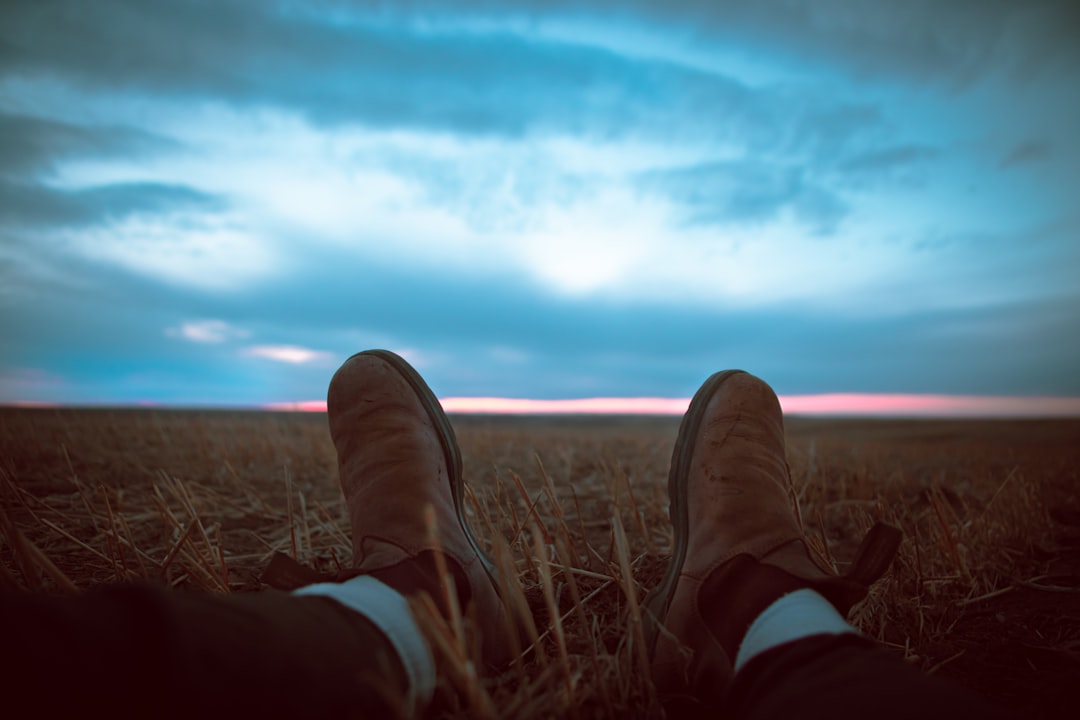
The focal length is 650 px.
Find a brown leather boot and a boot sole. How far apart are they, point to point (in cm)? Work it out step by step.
Brown leather boot: pixel (736, 539), depth ≈ 53.7 cm
Boot sole: pixel (678, 506), depth ≈ 61.4 cm
Difference in the image plane ≈ 3.2 cm
Depth difference = 61.4 - 53.7 = 7.7 cm
Straight-line distance = √(difference in the image plane² + depth difference²) = √(3.2² + 7.7²) = 8.3 cm
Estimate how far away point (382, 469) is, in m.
0.625
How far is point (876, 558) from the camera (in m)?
0.467
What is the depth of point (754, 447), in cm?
62.9
